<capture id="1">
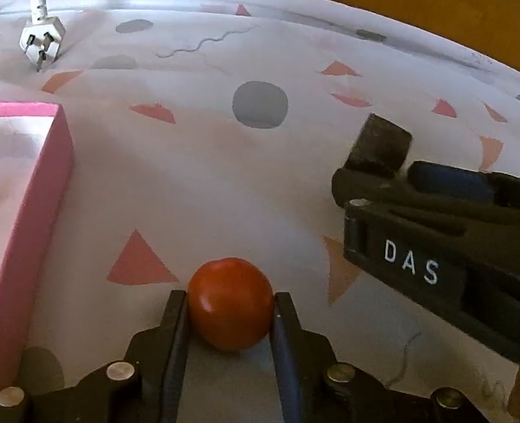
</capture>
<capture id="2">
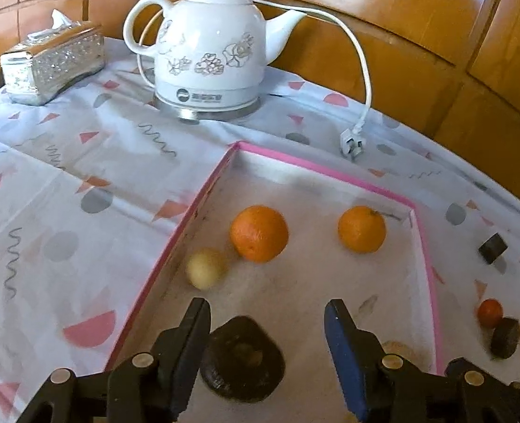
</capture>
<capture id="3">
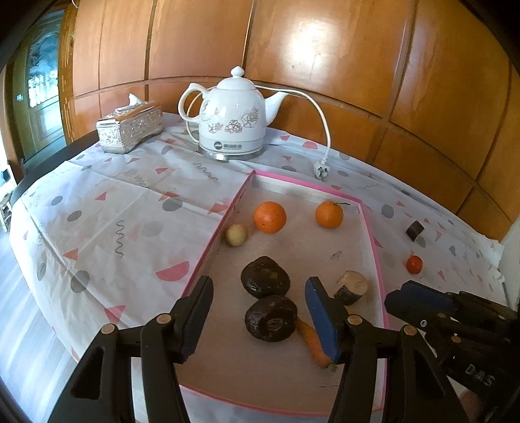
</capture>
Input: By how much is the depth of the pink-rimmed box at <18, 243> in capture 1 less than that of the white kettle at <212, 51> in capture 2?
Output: 0.188 m.
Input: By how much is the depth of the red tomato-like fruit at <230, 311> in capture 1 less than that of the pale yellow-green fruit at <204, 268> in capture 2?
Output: 0.063 m.
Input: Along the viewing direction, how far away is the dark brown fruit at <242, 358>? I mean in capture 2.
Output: 0.130 m.
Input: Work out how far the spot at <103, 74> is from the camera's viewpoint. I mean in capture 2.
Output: 0.412 m.
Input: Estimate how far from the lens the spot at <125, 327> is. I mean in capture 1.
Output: 0.115 m.
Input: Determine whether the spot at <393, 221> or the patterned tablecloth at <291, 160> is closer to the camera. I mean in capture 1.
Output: The spot at <393, 221>.
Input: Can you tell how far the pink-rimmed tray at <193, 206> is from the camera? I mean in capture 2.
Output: 0.198 m.
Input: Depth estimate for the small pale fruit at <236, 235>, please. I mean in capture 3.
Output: 0.216 m.
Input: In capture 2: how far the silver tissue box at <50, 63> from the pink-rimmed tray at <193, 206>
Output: 0.371 m.
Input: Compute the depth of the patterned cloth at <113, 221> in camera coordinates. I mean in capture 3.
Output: 0.231 m.
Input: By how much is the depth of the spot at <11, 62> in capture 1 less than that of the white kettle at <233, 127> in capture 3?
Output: 0.142 m.
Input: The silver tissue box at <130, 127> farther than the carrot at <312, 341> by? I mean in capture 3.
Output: 0.221 m.
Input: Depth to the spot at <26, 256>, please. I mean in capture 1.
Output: 0.102 m.
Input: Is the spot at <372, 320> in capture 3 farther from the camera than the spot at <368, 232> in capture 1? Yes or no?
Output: Yes.
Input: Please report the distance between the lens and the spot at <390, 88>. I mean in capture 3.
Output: 0.312 m.
